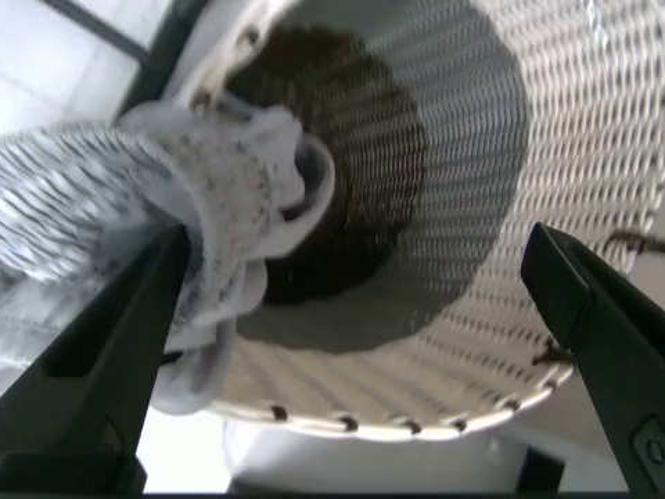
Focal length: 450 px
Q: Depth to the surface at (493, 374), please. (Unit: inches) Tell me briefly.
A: The camera is separated from the surface at (493, 374) by 13.0 in.
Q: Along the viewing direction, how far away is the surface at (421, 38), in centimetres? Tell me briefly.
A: The distance from the camera to the surface at (421, 38) is 54.9 cm.
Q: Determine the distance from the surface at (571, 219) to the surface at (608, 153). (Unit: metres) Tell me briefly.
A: distance from the surface at (571, 219) to the surface at (608, 153) is roughly 0.076 m
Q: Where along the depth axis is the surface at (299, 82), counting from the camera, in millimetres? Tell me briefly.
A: The distance between the lens and the surface at (299, 82) is 649 mm.
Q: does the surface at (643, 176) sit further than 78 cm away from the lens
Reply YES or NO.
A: NO
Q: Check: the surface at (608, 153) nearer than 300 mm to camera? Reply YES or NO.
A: NO
